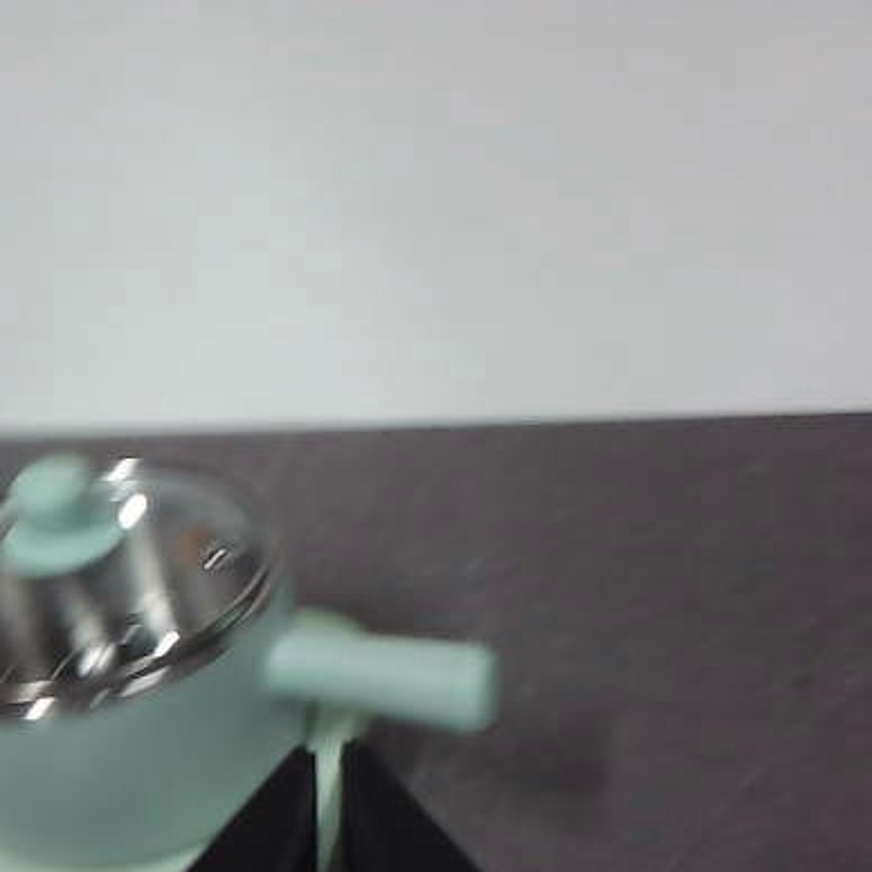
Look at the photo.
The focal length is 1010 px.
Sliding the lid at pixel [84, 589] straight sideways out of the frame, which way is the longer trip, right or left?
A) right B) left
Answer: A
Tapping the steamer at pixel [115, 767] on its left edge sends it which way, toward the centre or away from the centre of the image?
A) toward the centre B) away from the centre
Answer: A
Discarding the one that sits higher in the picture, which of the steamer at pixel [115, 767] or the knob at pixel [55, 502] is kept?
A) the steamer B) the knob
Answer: A
